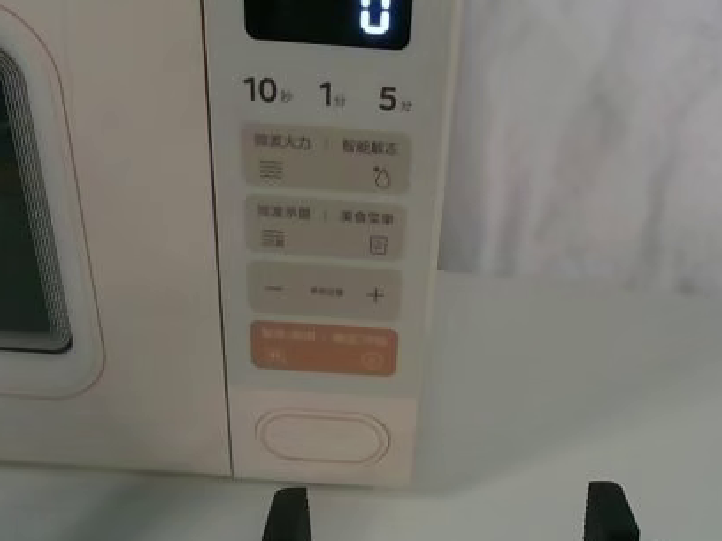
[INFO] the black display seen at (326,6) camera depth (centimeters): 24.5
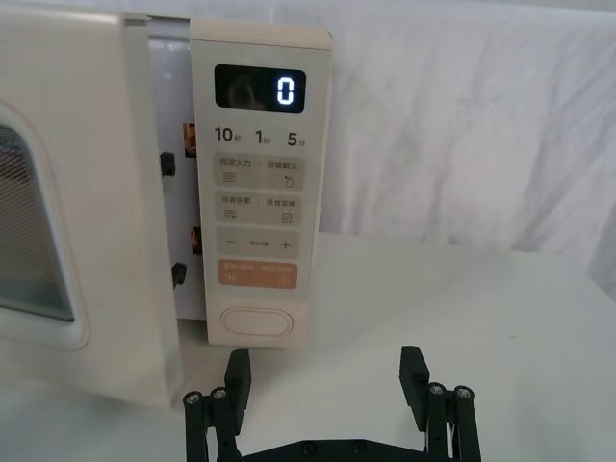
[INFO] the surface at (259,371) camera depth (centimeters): 34.3
